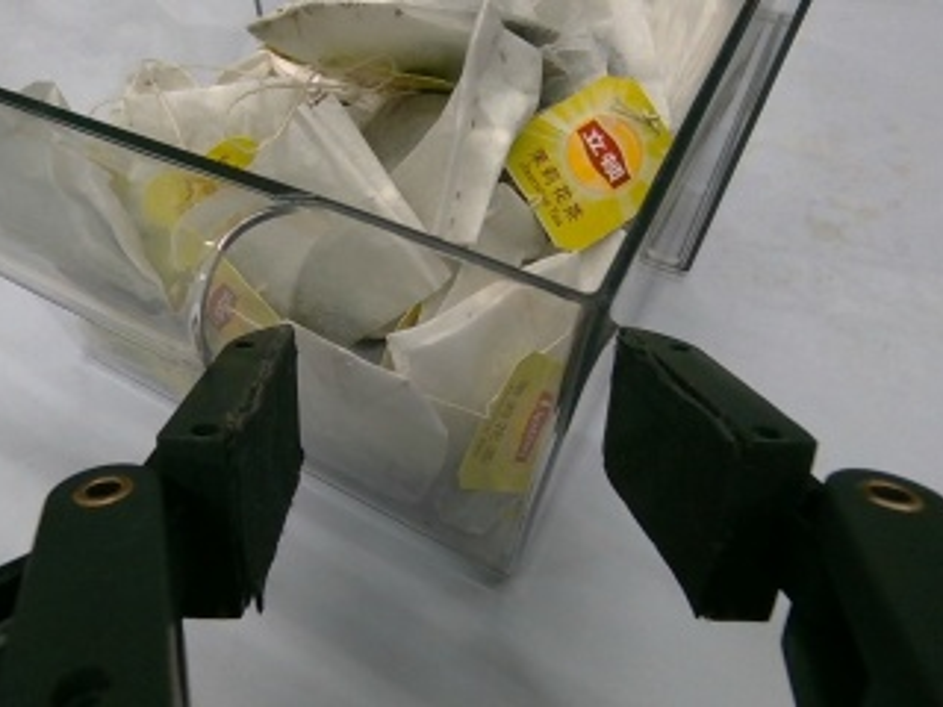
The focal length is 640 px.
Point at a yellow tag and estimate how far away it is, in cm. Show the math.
Location: (593, 145)
Opposite edges: (531, 202), (657, 120)
Size in the image = √((657 − 531)² + (202 − 120)²) = 150 px
True size ≈ 3.1 cm
Distance from the camera = focal length × true size ÷ size in the image = 640 × 3.1 ÷ 150 = 13.2 cm
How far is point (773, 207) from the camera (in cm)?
21.9
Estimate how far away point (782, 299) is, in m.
0.19
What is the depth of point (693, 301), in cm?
19.4
